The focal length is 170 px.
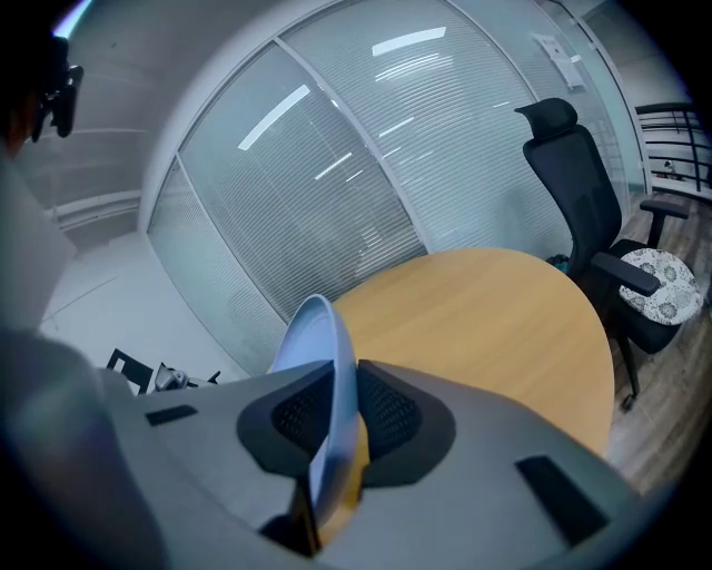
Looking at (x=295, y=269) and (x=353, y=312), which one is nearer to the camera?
(x=353, y=312)

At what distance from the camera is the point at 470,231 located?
77.0 centimetres

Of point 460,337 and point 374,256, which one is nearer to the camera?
point 460,337

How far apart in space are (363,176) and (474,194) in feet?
1.891

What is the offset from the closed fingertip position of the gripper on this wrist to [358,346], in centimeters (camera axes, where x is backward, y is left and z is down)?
(-34.7, -2.0, 13.6)

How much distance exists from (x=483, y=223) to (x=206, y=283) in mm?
2051

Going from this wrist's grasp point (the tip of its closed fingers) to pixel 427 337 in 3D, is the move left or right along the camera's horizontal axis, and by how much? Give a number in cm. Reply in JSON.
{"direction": "right", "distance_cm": 16.8}

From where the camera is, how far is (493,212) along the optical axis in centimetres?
70.5

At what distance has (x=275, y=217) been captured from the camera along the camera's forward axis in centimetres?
89.5

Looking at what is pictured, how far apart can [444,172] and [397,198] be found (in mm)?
273

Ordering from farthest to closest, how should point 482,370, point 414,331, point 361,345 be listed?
point 361,345 > point 414,331 > point 482,370

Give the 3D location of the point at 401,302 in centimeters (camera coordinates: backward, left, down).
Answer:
(-53.2, -15.2, 7.3)

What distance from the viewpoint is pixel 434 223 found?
0.788m

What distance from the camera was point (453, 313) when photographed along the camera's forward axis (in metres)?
0.355

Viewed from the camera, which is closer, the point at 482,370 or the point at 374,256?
the point at 482,370

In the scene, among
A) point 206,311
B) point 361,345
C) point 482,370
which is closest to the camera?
point 482,370

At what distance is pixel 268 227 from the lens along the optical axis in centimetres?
92.5

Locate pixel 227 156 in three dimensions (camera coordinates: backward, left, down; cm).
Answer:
(-76.2, 80.0, -78.0)

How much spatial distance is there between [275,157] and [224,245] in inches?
27.12

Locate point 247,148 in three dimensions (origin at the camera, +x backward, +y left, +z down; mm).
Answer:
(-739, 631, -776)

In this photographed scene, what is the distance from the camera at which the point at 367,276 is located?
38.02 inches

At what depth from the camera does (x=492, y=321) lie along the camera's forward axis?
269 millimetres

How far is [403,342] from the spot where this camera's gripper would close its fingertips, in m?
0.308

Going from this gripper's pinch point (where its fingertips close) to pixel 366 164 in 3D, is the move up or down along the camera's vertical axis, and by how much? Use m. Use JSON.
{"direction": "up", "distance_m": 0.618}

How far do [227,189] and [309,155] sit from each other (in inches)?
23.76

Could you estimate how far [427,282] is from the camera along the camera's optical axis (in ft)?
1.779

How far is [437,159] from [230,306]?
175.7cm
